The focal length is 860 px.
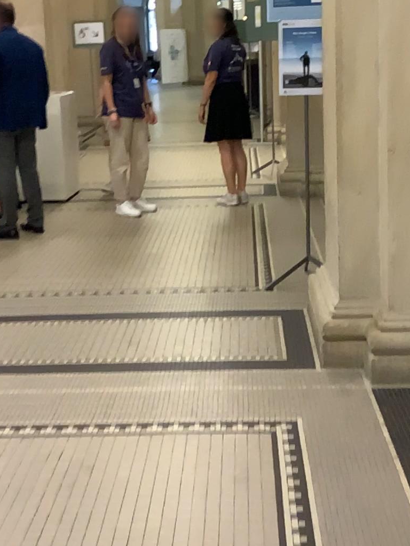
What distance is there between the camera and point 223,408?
342 centimetres

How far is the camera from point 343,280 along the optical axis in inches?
151

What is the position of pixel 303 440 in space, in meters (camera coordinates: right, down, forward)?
(0.35, 0.59, 3.13)

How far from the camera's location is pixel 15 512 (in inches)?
107

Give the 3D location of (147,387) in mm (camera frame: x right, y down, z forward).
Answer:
(-241, 476, 3645)

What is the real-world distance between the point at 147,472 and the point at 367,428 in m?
0.83

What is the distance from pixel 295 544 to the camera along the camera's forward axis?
98.5 inches

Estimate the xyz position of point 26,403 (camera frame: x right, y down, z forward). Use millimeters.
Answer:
(-712, 522, 3502)

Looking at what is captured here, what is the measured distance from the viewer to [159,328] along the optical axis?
424 cm

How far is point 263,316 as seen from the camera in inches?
169

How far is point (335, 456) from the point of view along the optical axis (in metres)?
3.01

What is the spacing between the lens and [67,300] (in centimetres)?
472

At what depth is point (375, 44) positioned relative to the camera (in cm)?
340
